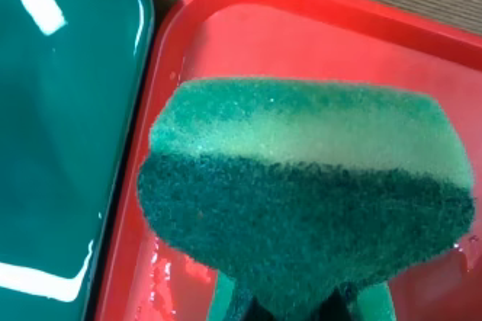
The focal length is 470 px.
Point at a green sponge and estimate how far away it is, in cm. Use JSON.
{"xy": [307, 177], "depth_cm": 7.3}
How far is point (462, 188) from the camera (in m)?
0.075
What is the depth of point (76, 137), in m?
0.231
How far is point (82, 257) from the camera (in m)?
0.245
